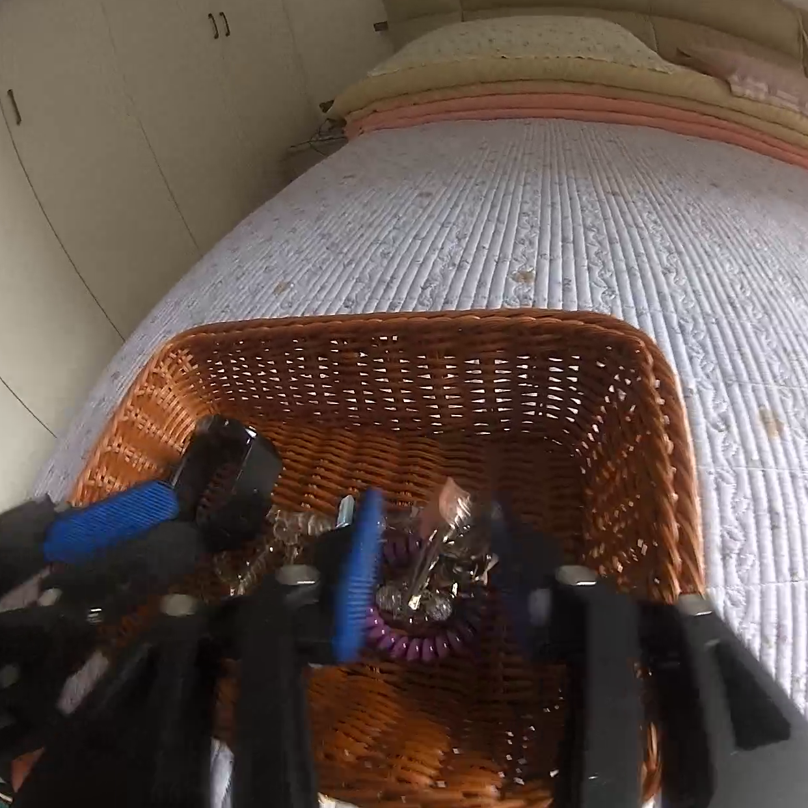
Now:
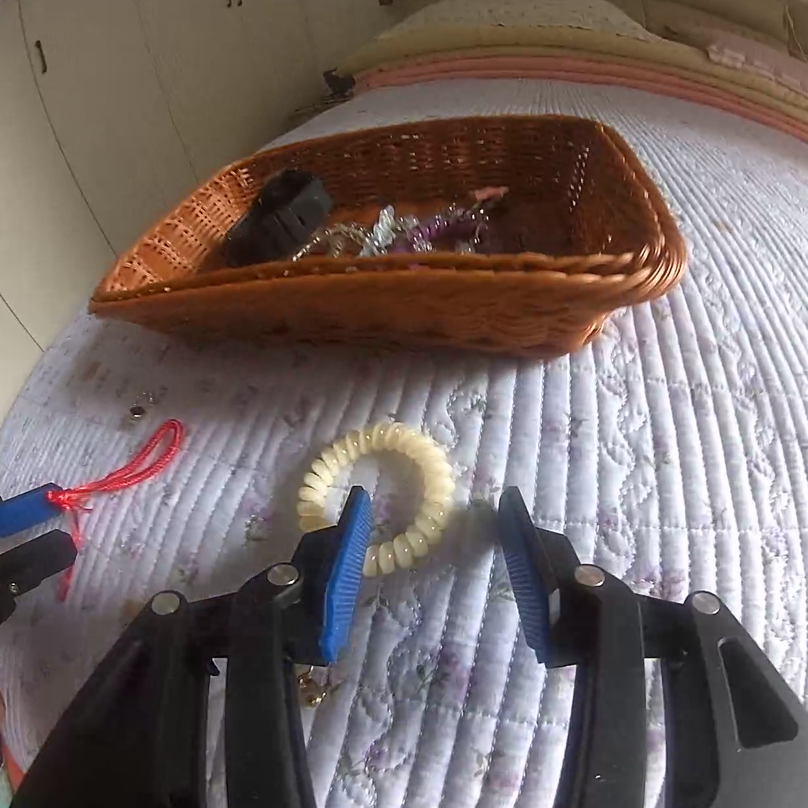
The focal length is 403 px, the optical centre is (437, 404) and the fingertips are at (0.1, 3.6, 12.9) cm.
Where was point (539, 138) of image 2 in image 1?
[556, 353]
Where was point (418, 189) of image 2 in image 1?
[391, 415]
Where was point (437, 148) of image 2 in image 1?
[414, 364]
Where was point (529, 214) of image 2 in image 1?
[532, 469]
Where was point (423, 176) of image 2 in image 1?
[396, 399]
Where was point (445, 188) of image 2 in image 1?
[424, 417]
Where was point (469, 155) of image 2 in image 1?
[457, 377]
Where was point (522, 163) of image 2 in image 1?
[530, 385]
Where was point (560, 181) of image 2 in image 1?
[577, 423]
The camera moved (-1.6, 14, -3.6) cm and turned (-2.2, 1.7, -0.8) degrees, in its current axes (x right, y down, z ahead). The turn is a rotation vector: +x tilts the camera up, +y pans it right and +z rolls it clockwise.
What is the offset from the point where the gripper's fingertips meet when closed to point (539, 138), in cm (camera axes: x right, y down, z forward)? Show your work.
In image 1: (556, 353)
Lens distortion: too large to triangulate
Depth by eye ~ 20.7 cm
Right of the camera ~ 6.4 cm
Down from the camera ~ -16.7 cm
Offset = (right, down, depth) - fingertips = (6.4, -16.7, 20.7) - (0.1, 3.6, 12.9) = (6.3, -20.3, 7.8) cm
Would closing now pinch that exact spot? no
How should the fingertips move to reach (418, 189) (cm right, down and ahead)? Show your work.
In image 1: (391, 415)
Lens distortion: too large to triangulate
Depth by eye ~ 24.3 cm
Right of the camera ~ -1.3 cm
Down from the camera ~ -14.4 cm
Offset = (right, down, depth) - fingertips = (-1.3, -14.4, 24.3) - (0.1, 3.6, 12.9) = (-1.4, -18.0, 11.4) cm
Would closing now pinch that exact spot? no
